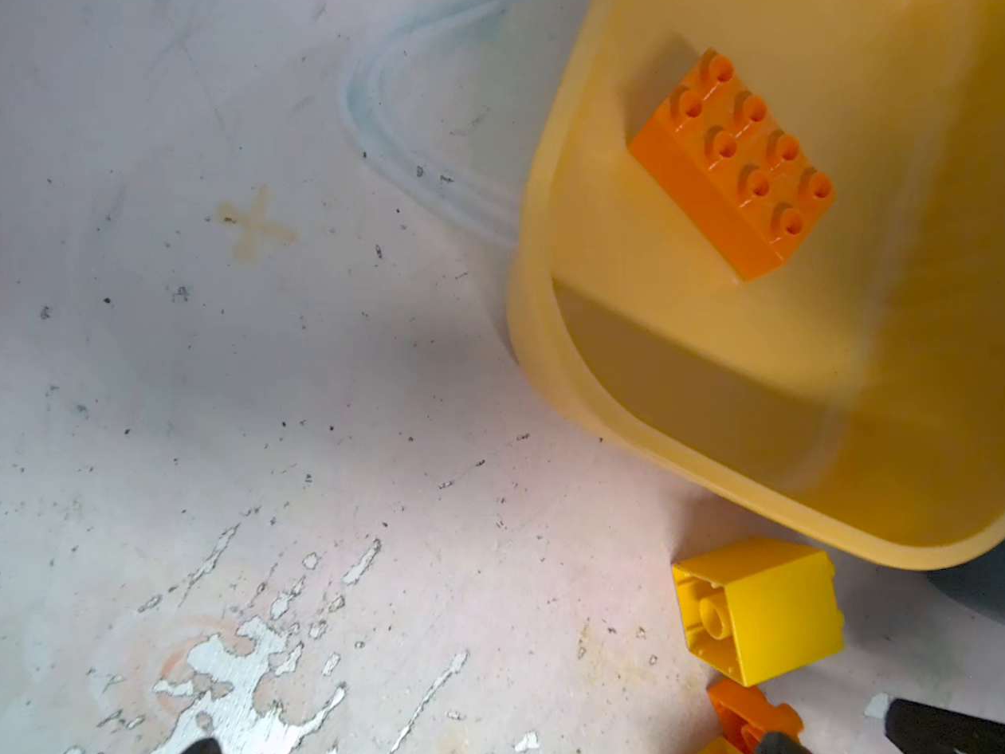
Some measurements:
**Suppose a robot must pull the yellow tub @ column 859, row 390, not push it, so it lines up with the image centre. Which side of the yellow tub @ column 859, row 390 should the gripper hold, left or right?**
Left.

**For the orange block @ column 716, row 151 to come late in a sideways sweep across the picture, which side should the sweep start on, right or left?**
Left.

